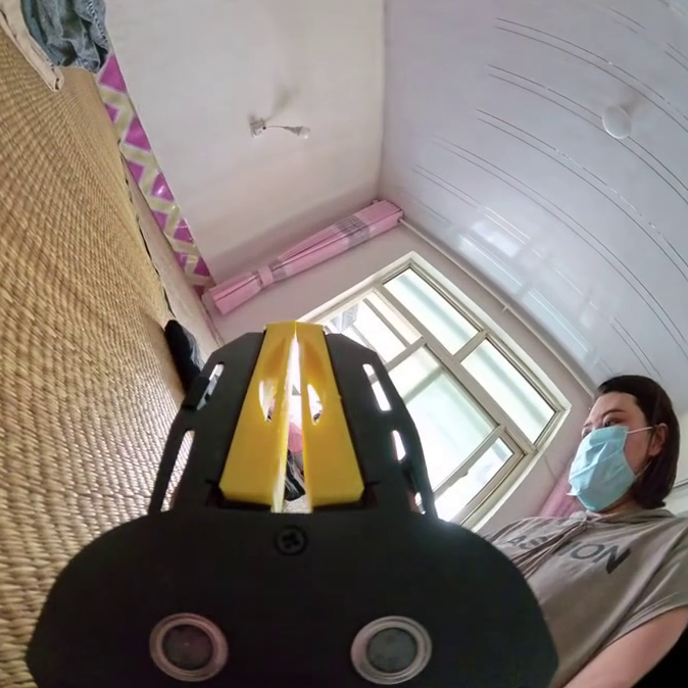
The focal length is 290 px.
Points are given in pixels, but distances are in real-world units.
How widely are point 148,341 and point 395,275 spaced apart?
2795 mm

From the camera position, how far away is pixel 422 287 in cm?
283.2

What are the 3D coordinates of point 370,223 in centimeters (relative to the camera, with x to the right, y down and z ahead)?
(28.7, -120.9, 273.0)

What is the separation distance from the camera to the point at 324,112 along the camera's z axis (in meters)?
1.805

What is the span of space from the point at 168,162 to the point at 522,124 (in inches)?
91.58

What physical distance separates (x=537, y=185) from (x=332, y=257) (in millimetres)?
1879

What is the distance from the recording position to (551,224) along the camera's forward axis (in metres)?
1.600

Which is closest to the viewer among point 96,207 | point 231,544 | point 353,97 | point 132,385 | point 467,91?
point 231,544

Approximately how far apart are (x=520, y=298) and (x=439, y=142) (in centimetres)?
148.1

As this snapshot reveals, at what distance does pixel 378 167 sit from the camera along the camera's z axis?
8.635ft

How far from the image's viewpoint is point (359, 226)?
2699 mm

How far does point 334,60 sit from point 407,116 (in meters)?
0.785

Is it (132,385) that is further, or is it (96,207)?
(96,207)

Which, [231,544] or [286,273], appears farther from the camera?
[286,273]

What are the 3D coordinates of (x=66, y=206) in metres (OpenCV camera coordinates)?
(-0.257, -0.125, 0.164)

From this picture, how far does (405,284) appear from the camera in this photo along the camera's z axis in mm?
2849

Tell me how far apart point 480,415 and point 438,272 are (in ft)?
4.547

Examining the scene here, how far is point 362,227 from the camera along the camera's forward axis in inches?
106.11

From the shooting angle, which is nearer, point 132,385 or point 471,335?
point 132,385

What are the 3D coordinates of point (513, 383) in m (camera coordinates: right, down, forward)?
(1.552, 0.377, 2.384)

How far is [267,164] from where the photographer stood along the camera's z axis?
1898 millimetres

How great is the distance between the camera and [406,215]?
2.866 metres

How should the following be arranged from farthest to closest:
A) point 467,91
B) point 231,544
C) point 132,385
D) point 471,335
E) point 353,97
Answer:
point 471,335, point 353,97, point 467,91, point 132,385, point 231,544
